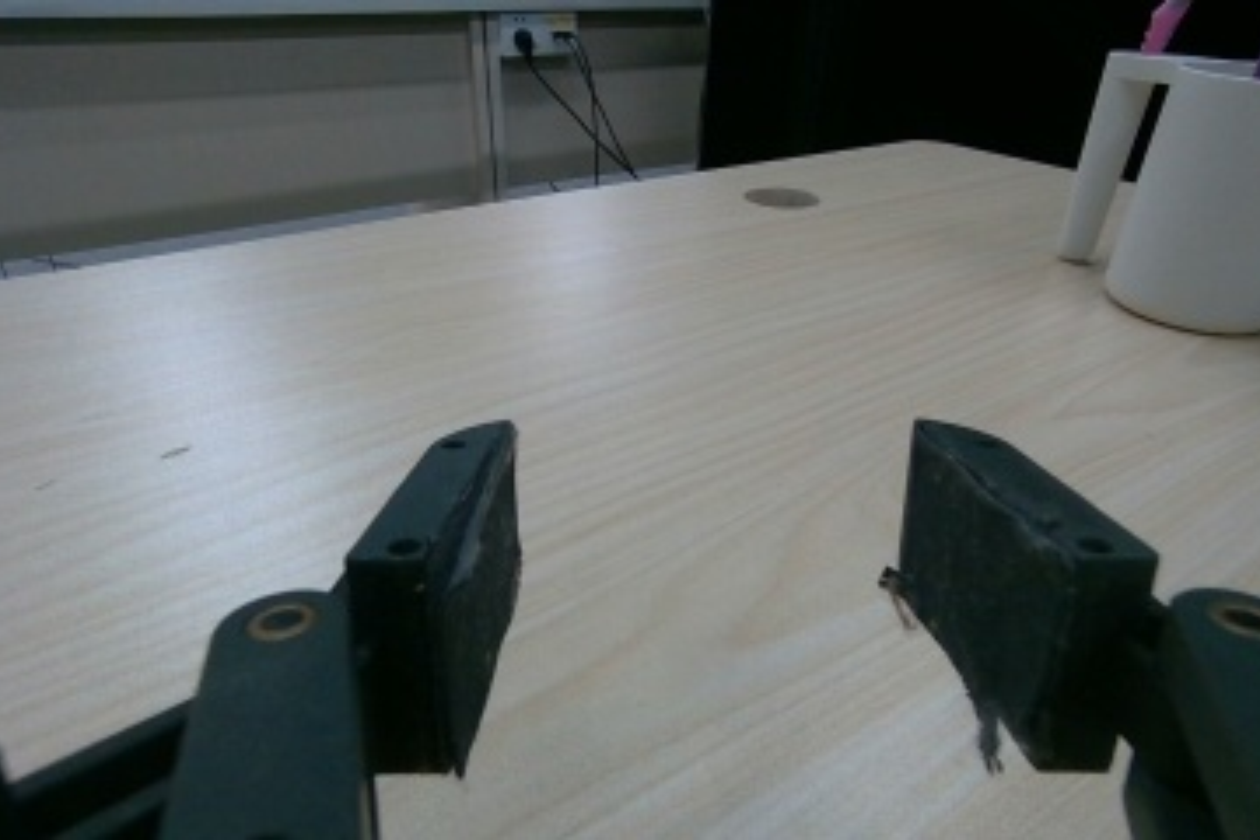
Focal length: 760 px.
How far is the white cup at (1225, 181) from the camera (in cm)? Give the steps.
Actual span ≈ 9.7 cm
Opposite edges: (1189, 325), (1252, 74)
Span in the image = √((1252 − 1189)² + (325 − 74)²) = 259 px
Distance = focal length × actual span / span in the image = 760 × 9.7 / 259 = 28.5 cm
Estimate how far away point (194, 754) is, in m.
0.052
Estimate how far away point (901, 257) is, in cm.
39.5
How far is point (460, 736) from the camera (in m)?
0.075
